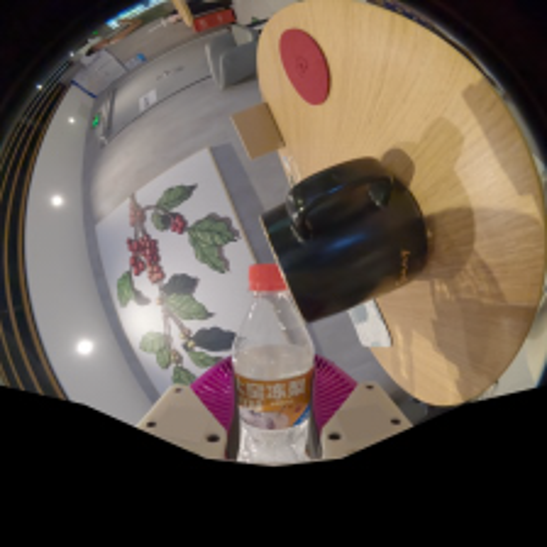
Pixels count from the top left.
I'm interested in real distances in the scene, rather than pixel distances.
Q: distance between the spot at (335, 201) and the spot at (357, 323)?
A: 378mm
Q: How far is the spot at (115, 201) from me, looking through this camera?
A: 1348mm
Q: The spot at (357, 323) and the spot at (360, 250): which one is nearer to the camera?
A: the spot at (360, 250)
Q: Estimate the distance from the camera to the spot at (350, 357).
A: 1341mm
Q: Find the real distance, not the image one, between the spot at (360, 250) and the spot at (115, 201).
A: 1939mm
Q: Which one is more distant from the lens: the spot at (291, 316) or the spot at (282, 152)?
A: the spot at (282, 152)
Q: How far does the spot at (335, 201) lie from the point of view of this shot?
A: 116mm
